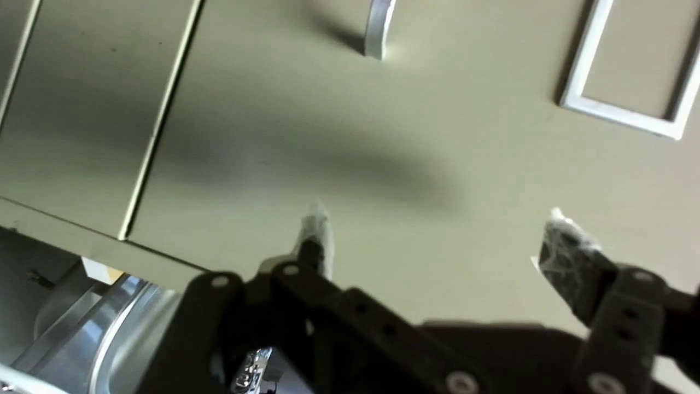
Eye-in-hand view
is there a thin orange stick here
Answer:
No
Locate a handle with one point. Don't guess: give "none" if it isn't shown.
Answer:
column 379, row 30
